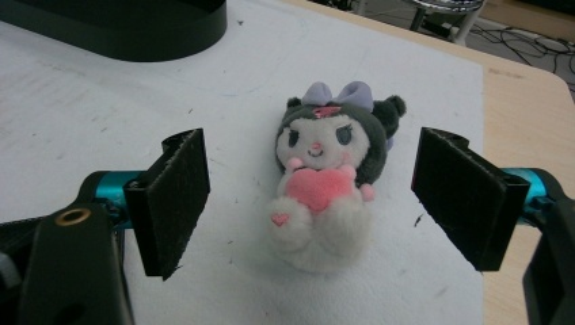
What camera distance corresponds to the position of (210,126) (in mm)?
225

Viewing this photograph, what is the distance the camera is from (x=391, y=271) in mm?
166

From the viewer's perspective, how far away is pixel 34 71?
24.7 cm

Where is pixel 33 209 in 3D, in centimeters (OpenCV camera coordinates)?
(-14.7, 2.7, 16.9)

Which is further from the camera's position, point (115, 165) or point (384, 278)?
point (115, 165)

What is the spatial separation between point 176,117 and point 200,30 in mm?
100

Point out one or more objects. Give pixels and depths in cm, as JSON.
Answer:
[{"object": "plush toy", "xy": [326, 183], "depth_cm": 14.0}]

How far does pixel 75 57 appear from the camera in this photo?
0.867ft

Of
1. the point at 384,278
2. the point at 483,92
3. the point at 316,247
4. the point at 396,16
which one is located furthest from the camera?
the point at 396,16

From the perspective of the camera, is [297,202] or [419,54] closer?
[297,202]

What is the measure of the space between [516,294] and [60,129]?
31.1 cm

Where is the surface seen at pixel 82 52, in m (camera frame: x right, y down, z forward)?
(-0.189, -0.102, 0.270)

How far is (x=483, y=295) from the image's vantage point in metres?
0.162

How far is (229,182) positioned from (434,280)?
0.135 m

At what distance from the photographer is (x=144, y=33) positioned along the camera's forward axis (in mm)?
249

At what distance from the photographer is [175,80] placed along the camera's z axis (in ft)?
0.842

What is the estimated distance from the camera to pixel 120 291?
0.158 ft

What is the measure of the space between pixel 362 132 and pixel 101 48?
249 mm
